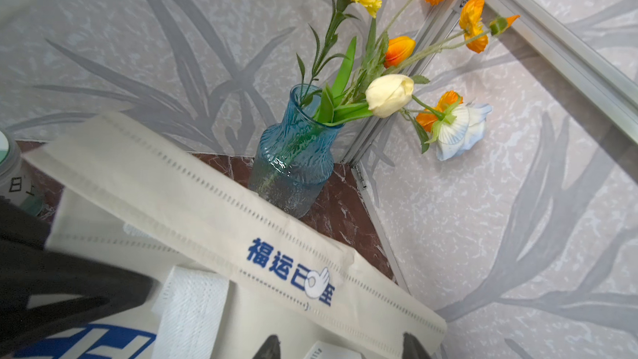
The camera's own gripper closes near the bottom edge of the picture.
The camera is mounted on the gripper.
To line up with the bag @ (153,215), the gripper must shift left.
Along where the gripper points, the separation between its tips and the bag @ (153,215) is 1.8 cm.
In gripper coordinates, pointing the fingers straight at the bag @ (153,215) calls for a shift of 7.0 cm to the left and 4.3 cm up.
